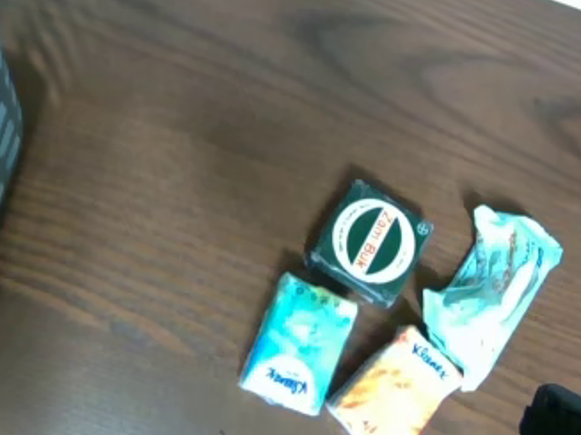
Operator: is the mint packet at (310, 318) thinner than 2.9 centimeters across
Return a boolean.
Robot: False
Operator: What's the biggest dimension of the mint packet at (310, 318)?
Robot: 7.5 centimeters
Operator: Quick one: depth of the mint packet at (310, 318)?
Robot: 35.8 centimeters
